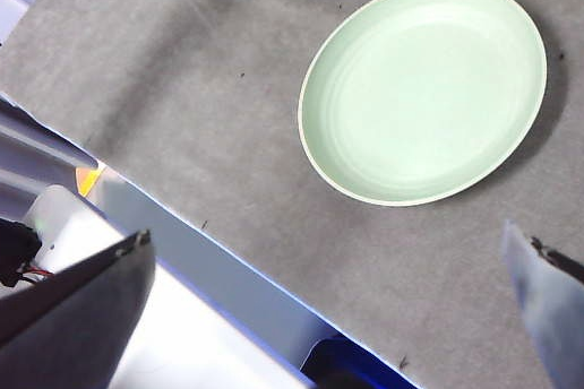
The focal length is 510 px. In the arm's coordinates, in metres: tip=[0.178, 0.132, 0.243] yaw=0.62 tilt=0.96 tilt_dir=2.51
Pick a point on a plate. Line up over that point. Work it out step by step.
Plate: pixel (422, 91)
Where the gripper would land: (482, 358)
Offset right in the image ≈ -0.018 m
Offset up in the image ≈ 0.201 m
Image right, in the arm's axes = (cos(yaw), sin(yaw)) = (cos(0.62), sin(0.62)) = (0.814, 0.581)
Image up, in the arm's axes = (-sin(yaw), cos(yaw)) = (-0.581, 0.814)
Move = offset right × image right + offset up × image up = -0.018 × (0.814, 0.581) + 0.201 × (-0.581, 0.814) = (-0.131, 0.153) m
New position = tip + move = (0.178, 0.132) + (-0.131, 0.153) = (0.047, 0.285) m
Length of the move = √((-0.131)² + 0.153²) = 0.201 m
Lined up before moving (within 0.02 m)? 0.201 ≥ 0.02, so no
